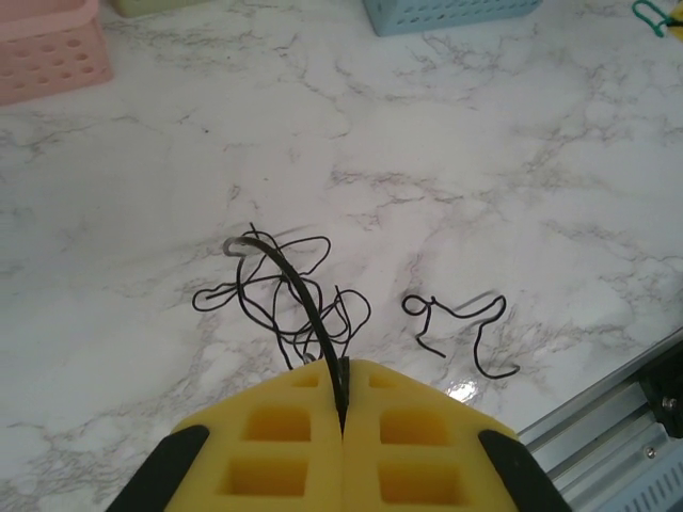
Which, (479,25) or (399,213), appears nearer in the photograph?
(399,213)

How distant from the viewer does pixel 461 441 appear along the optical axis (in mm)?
62

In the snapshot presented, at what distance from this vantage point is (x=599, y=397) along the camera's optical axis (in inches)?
15.05

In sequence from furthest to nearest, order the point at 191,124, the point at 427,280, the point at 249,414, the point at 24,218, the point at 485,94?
the point at 485,94 > the point at 427,280 > the point at 191,124 > the point at 24,218 > the point at 249,414

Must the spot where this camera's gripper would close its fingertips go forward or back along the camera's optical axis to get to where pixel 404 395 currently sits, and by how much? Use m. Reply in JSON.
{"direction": "back", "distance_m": 0.020}

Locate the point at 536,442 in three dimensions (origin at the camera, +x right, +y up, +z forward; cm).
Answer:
(17.0, -16.2, 35.6)

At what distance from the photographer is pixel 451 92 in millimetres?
402

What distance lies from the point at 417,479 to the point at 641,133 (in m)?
0.548

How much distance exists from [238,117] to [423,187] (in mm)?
169

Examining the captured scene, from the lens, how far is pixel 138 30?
1.081 feet

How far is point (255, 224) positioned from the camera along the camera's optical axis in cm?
32.6

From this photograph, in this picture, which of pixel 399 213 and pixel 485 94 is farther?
pixel 485 94

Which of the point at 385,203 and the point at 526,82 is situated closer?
the point at 385,203

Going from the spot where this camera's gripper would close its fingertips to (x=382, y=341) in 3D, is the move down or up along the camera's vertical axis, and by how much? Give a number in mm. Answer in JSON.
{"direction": "down", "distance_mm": 40}

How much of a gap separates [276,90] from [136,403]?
0.266 metres

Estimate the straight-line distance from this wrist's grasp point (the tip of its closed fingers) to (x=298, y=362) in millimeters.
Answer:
228

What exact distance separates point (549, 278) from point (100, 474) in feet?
1.291

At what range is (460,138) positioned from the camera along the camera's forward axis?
39.5 cm

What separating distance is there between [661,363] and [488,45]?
36.1cm

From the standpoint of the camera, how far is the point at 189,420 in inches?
2.64

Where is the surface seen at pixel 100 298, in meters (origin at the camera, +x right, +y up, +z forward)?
(-0.166, -0.030, 0.287)

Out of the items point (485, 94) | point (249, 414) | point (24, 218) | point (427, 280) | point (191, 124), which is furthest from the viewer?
point (485, 94)

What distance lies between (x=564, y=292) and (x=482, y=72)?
0.233 meters

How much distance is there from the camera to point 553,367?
0.375m

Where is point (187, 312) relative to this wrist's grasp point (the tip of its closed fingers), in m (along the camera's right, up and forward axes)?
(-0.111, -0.011, 0.205)

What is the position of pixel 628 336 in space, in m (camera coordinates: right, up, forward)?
(0.283, -0.080, 0.404)

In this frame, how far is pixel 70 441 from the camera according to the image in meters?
0.267
